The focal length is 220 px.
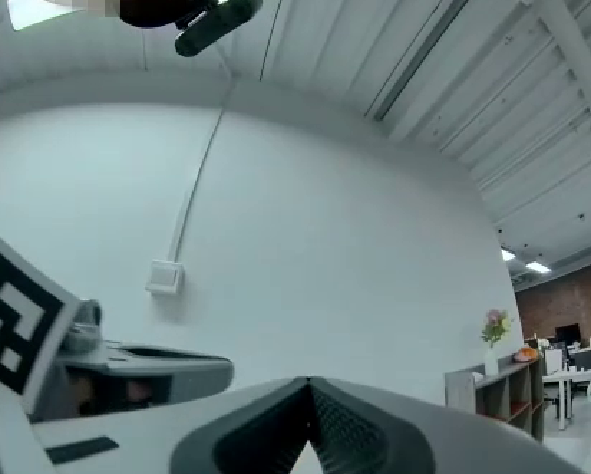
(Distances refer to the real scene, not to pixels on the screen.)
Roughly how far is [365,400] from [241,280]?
596 millimetres

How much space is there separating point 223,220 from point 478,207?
1789 millimetres

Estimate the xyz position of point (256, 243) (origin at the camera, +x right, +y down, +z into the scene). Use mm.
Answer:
(-129, 20, 703)

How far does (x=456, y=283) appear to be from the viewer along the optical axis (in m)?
0.90

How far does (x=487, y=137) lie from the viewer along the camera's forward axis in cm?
133.9

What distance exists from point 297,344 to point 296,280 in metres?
0.20

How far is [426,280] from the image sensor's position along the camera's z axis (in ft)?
2.78

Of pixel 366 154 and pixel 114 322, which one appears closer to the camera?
pixel 114 322

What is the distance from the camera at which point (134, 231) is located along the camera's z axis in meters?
0.60

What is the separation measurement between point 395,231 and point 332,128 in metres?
0.68

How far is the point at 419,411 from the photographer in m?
0.06

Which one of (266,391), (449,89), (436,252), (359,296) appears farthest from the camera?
(449,89)

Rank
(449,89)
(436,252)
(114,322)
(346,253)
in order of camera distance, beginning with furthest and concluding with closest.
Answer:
1. (449,89)
2. (436,252)
3. (346,253)
4. (114,322)

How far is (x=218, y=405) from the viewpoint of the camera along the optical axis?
0.07 metres

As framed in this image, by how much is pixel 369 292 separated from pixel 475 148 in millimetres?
1735

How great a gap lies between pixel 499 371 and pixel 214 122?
1896 millimetres

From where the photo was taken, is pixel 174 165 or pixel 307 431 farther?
pixel 174 165

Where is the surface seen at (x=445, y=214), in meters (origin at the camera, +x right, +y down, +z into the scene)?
(0.891, -0.157, 1.137)

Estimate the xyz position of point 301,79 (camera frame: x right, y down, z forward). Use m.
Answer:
(0.030, -0.988, 1.233)

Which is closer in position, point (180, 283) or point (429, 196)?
point (180, 283)

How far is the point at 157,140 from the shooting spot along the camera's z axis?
79.7cm

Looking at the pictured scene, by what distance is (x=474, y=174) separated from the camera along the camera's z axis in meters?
1.67

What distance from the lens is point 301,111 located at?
1.16 metres
